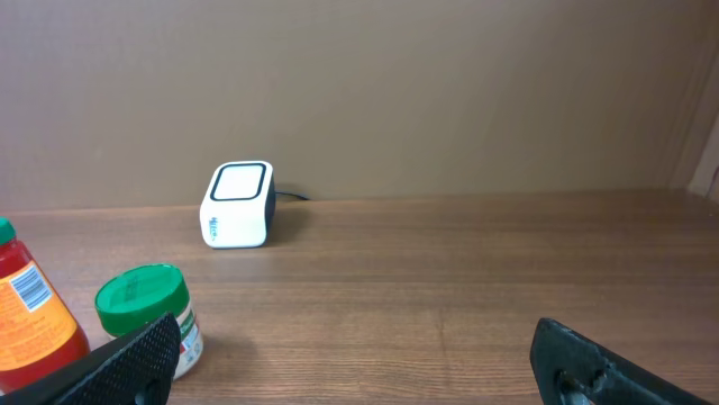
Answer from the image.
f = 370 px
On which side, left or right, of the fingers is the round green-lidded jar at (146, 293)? Left for the round green-lidded jar at (146, 293).
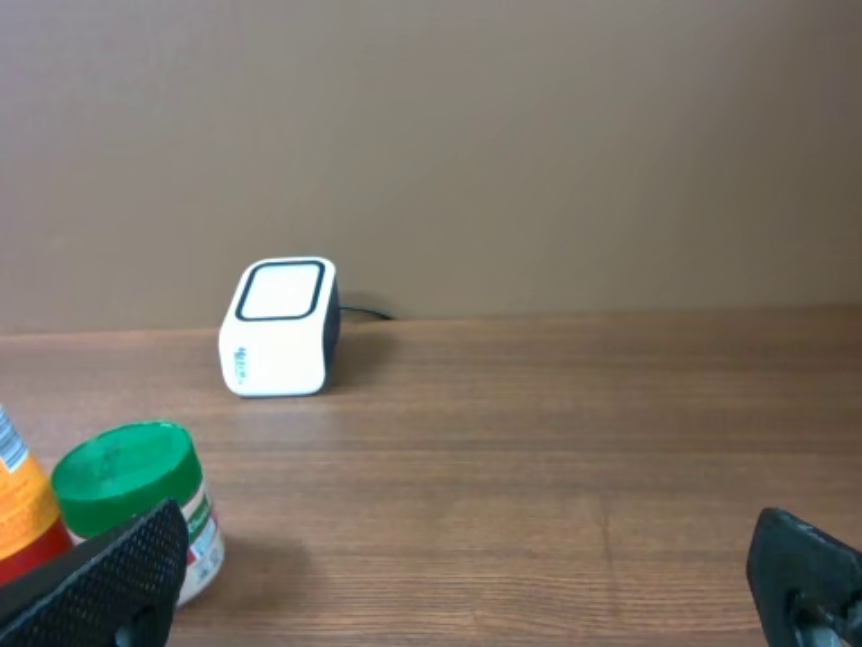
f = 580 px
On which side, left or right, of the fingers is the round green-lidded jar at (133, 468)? Left for the round green-lidded jar at (133, 468).
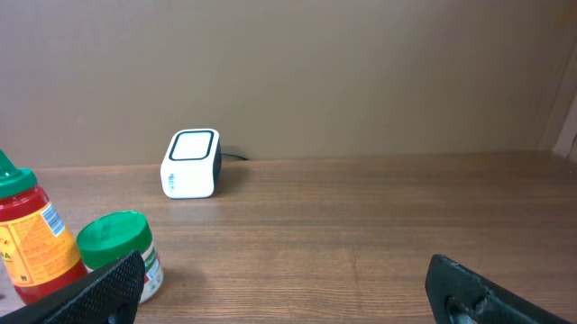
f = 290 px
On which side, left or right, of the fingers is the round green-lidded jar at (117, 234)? Left for the round green-lidded jar at (117, 234).
